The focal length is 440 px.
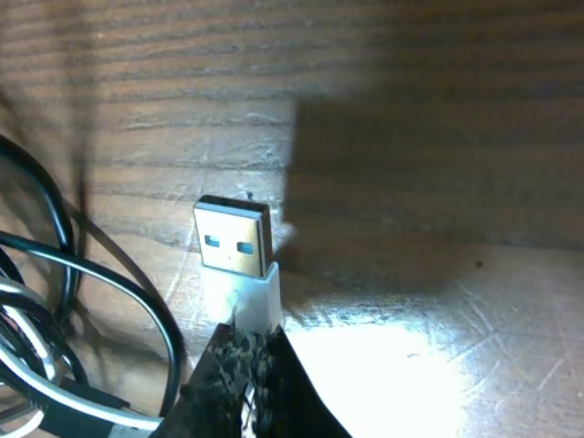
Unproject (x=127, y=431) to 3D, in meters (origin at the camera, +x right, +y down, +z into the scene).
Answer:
(-0.043, 0.056, 0.109)

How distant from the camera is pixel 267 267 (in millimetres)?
97

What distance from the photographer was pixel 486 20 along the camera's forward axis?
0.079 m

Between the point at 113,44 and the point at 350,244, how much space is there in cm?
7.1

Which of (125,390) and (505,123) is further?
(125,390)

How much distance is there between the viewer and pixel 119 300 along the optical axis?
121 millimetres

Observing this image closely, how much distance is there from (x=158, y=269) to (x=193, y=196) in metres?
0.025

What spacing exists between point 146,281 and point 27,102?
0.190 ft

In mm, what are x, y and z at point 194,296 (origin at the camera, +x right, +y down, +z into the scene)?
(-26, 21, 114)

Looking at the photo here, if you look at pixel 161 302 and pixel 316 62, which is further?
pixel 161 302

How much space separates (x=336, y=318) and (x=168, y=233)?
1.84 inches

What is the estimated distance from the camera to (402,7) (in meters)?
0.081

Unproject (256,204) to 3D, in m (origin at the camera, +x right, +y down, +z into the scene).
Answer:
(-0.008, -0.003, 0.093)

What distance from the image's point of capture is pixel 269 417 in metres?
0.062

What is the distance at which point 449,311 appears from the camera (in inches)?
3.87

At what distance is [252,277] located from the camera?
0.097 metres

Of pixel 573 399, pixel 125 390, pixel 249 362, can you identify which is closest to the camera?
pixel 249 362

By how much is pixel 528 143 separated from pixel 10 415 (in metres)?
0.175

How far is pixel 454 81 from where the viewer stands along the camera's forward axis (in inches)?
3.27

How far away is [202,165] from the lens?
0.101 meters

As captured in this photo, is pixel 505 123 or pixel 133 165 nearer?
pixel 505 123

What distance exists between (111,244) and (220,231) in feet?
0.137

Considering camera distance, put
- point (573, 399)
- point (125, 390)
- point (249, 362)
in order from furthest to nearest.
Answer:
1. point (125, 390)
2. point (573, 399)
3. point (249, 362)
